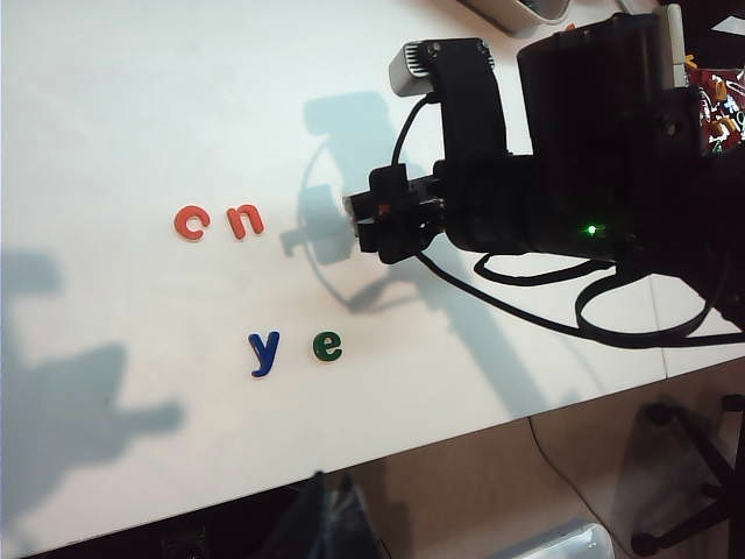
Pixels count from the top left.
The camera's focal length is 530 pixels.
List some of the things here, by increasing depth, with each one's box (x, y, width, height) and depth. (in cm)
red letter c: [173, 205, 37, 36]; 38.5 cm
red letter n: [227, 204, 37, 36]; 40.0 cm

